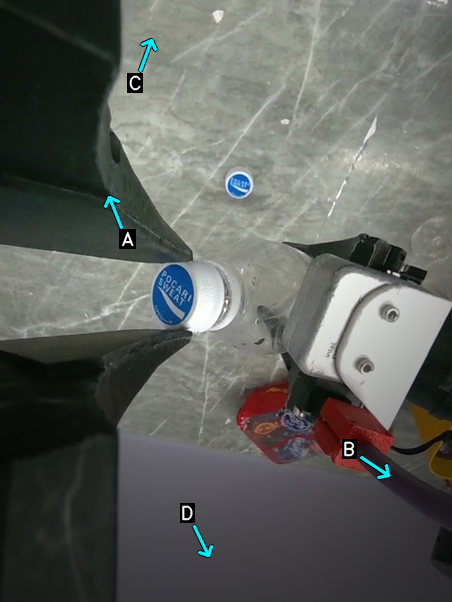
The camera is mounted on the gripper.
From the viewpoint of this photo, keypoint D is 57.2 centimeters away.
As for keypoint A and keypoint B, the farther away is keypoint B.
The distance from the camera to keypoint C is 32.9 centimeters.
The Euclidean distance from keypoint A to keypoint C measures 34.3 centimeters.
